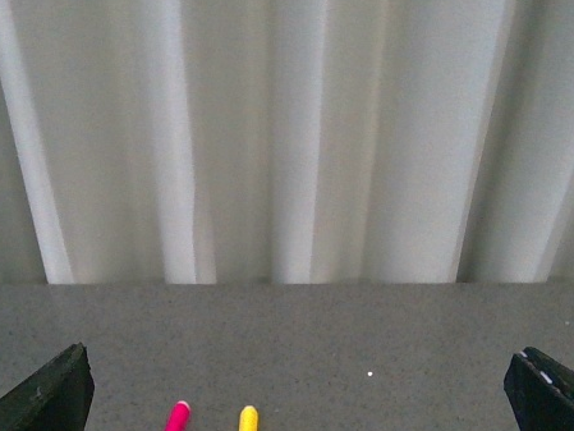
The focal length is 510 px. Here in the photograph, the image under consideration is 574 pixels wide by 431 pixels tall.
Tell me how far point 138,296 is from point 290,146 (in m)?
0.26

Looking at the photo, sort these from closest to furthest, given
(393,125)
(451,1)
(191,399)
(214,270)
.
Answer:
1. (191,399)
2. (451,1)
3. (393,125)
4. (214,270)

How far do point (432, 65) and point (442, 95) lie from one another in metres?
0.03

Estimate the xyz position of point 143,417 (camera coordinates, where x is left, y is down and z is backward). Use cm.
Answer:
(12.8, 18.1, -43.7)

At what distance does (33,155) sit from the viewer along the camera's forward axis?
0.54m

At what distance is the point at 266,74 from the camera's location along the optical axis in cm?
56.3

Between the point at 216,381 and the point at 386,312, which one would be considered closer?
the point at 216,381

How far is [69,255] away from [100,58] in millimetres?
237

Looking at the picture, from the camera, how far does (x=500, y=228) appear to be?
652 mm

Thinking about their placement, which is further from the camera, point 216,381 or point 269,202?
point 269,202

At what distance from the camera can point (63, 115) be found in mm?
538

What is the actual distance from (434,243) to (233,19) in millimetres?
349

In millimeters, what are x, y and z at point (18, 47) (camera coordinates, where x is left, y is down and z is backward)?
(260, -163, -483)

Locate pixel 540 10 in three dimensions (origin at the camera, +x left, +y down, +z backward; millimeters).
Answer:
(-254, -206, -545)

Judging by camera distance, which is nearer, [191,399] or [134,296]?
[191,399]

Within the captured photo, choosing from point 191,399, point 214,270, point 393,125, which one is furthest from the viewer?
point 214,270

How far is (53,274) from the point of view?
62.4 cm

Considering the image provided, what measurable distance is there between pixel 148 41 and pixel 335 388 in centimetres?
39.0

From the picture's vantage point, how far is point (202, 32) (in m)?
0.51

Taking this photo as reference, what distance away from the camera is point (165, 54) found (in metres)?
0.51

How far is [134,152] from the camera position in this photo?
59.7 centimetres

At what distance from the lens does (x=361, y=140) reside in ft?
1.95

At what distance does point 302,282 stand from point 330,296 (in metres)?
0.04
